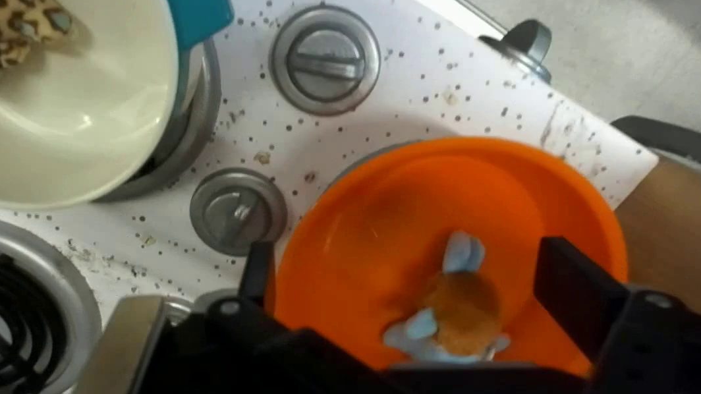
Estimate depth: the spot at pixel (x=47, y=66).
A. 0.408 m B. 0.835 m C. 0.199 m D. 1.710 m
C

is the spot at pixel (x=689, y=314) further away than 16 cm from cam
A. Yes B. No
B

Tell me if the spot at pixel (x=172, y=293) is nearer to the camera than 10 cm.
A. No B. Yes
A

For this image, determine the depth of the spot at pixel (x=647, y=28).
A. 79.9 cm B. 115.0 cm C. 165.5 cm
A

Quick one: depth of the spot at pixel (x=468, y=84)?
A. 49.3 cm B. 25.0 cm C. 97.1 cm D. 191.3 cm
B

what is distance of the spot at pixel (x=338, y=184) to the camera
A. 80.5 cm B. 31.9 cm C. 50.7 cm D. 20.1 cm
D

